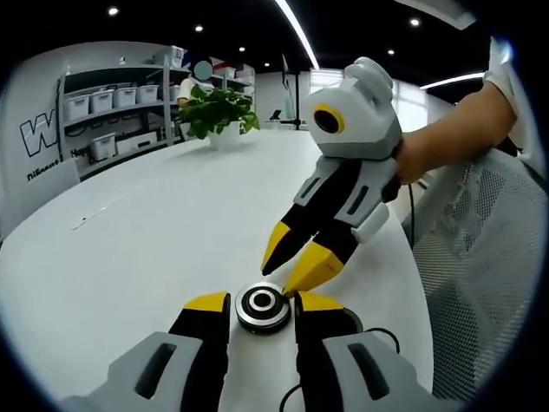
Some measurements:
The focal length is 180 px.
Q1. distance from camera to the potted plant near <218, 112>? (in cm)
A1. 66.0 cm

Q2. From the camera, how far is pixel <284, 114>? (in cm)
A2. 197.1 cm

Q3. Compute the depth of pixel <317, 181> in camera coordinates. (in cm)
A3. 17.1 cm

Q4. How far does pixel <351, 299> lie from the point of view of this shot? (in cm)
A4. 14.4 cm

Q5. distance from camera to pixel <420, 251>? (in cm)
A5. 20.4 cm

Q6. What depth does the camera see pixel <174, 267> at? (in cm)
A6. 17.3 cm

